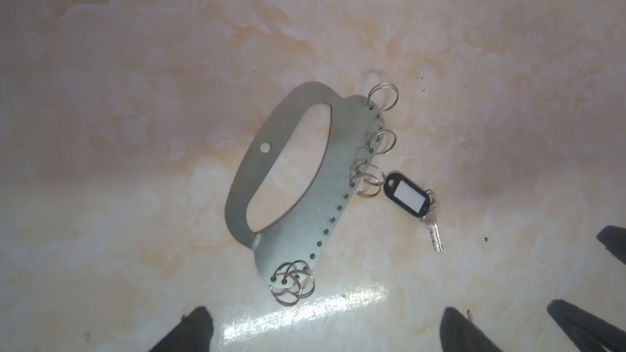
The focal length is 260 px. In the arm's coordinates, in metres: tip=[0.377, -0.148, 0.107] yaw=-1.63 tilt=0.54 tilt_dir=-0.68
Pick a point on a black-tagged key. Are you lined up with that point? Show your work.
Black-tagged key: pixel (401, 191)
Where the gripper would land: (275, 246)
Offset right in the image ≈ 0.106 m
Offset up in the image ≈ 0.034 m
Image right, in the arm's axes = (cos(yaw), sin(yaw)) = (cos(-1.63), sin(-1.63)) = (-0.059, -0.998)
Image up, in the arm's axes = (-sin(yaw), cos(yaw)) = (0.998, -0.059)
Move = offset right × image right + offset up × image up = 0.106 × (-0.059, -0.998) + 0.034 × (0.998, -0.059) = (0.028, -0.108) m
Target = tip + move = (0.377, -0.148) + (0.028, -0.108) = (0.405, -0.256) m
Distance to move = √(0.028² + (-0.108)²) = 0.112 m
Lined up (within 0.02 m)? 0.112 ≥ 0.02, so no
